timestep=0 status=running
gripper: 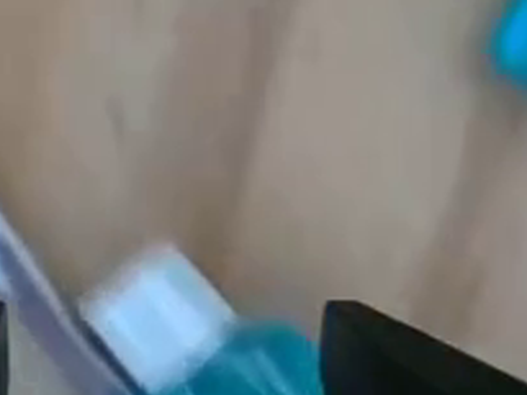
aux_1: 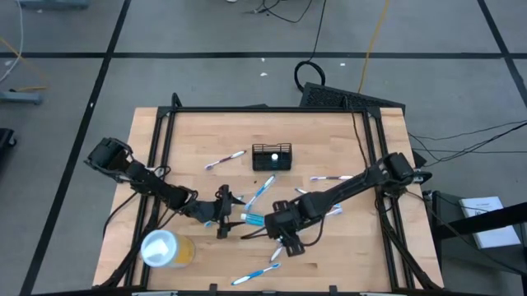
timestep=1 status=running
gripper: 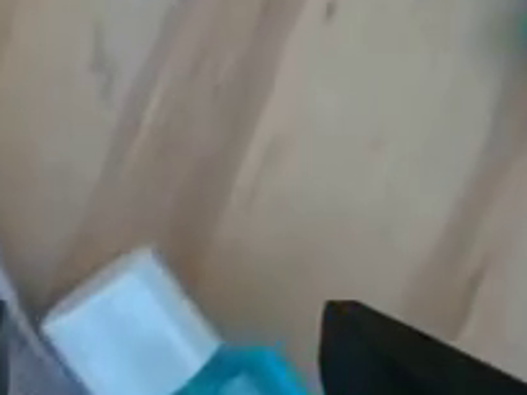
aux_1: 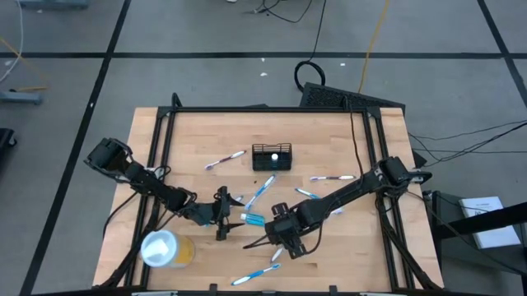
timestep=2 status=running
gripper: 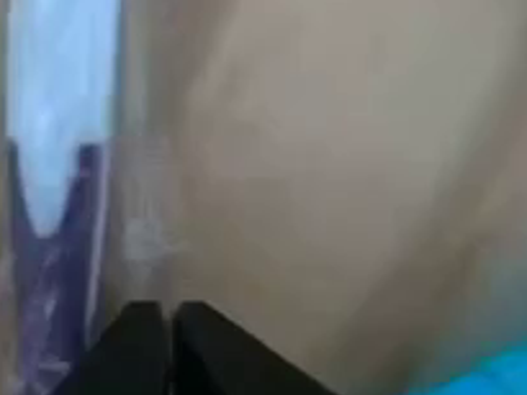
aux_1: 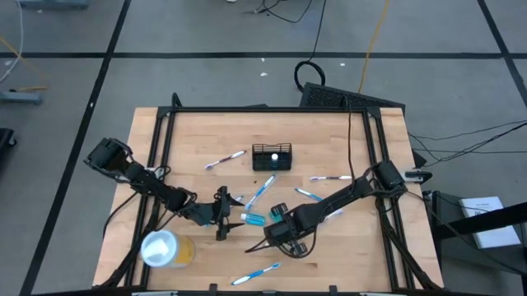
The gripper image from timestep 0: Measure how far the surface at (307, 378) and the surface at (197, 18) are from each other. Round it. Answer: 7 centimetres
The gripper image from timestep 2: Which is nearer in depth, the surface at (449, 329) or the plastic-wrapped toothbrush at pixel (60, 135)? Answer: the plastic-wrapped toothbrush at pixel (60, 135)
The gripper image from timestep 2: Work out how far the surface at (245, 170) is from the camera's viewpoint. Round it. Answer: 12 centimetres
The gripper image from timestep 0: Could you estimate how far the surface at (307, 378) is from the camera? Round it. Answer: 16 centimetres
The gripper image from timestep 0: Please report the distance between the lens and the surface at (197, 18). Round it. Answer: 17 centimetres
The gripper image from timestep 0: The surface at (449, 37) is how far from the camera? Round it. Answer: 17 centimetres
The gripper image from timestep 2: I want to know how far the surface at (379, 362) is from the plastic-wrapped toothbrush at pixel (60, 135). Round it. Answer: 6 centimetres
